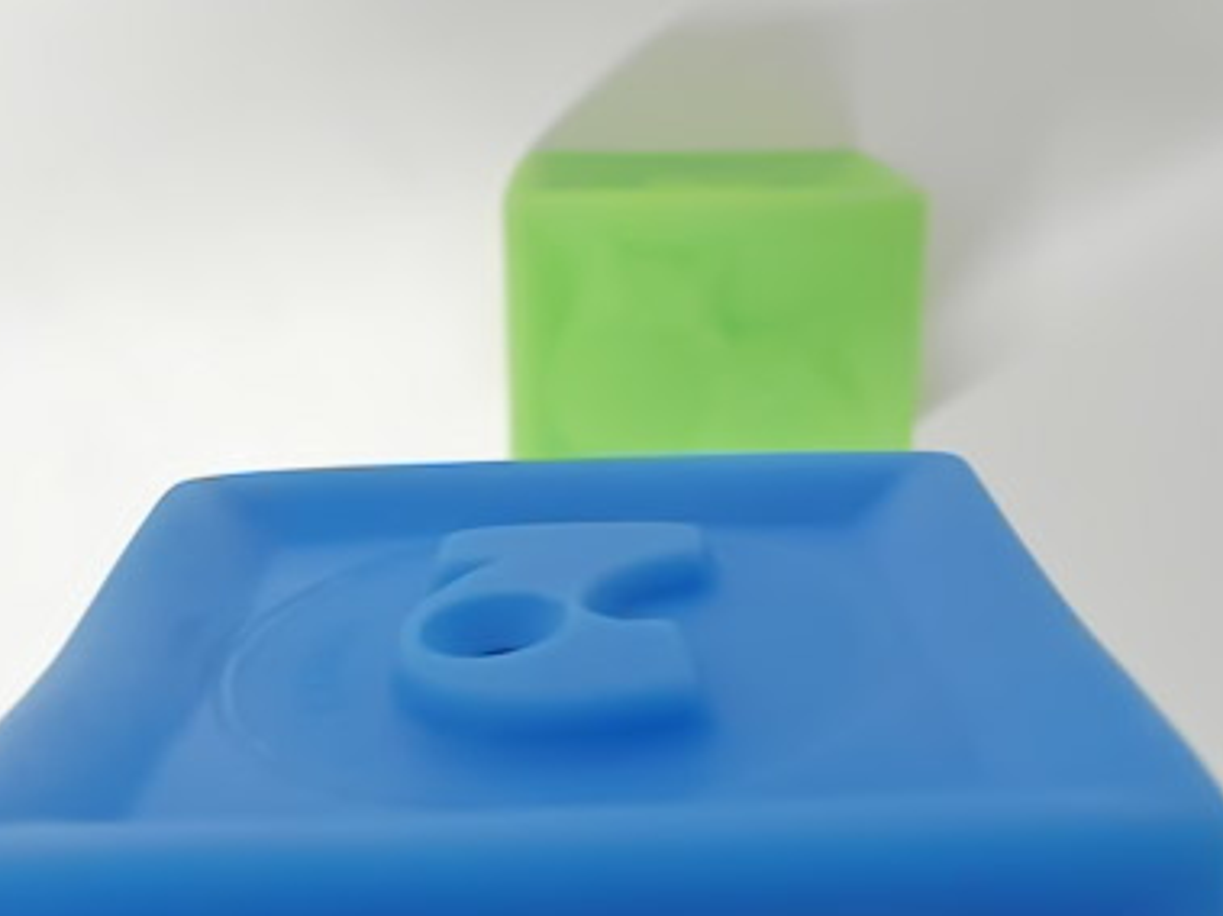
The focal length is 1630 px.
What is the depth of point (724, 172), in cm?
24.8
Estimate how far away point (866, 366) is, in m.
0.216
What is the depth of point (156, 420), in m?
0.272
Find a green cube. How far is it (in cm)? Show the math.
Position in the image: (705, 301)
Opposite edges: (508, 304), (921, 304)
Size in the image = 921 - 508 = 413 px
True size ≈ 5.4 cm
Distance = focal length × true size / size in the image = 1630 × 5.4 / 413 = 21.3 cm
